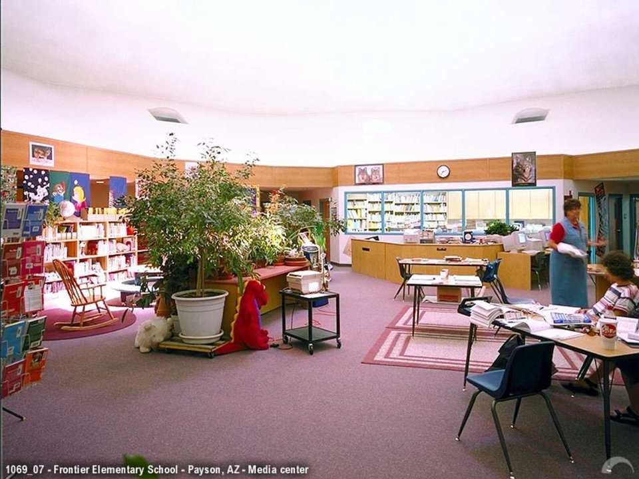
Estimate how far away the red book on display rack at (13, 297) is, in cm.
349.6
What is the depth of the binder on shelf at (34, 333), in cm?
334.6
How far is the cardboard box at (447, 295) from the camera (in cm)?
688.3
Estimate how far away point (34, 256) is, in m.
3.668
